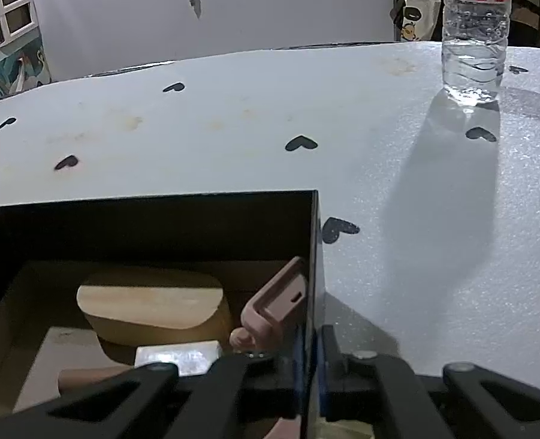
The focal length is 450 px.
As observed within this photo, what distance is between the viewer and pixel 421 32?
3.551 feet

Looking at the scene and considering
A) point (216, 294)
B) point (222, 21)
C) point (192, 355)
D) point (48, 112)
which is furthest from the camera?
point (222, 21)

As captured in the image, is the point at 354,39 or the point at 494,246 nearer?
the point at 494,246

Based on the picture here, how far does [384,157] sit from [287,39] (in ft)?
3.298

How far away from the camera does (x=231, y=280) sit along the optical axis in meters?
0.236

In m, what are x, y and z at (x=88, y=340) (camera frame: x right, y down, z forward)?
(-0.105, 0.068, 0.234)

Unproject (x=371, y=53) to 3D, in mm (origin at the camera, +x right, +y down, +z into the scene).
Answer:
(125, -208, 523)

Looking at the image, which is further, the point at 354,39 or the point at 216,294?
the point at 354,39

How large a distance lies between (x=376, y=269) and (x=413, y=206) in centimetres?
6.5

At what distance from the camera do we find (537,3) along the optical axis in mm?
948

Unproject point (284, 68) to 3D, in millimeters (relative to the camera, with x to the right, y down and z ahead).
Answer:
(15, -179, 510)

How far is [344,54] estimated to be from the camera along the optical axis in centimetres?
52.8

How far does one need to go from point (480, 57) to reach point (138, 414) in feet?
1.366

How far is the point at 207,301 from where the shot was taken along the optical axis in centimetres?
21.4

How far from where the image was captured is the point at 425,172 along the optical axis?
1.046 ft

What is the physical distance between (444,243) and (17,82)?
1.322 meters

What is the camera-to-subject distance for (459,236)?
0.261m

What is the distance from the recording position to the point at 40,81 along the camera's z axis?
4.188 ft

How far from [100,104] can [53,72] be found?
1.024m

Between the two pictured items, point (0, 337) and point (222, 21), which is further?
point (222, 21)

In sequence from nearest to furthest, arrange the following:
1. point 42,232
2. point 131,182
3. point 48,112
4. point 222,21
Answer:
point 42,232 < point 131,182 < point 48,112 < point 222,21

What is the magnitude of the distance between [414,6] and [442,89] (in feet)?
2.660

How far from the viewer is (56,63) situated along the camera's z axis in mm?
1306
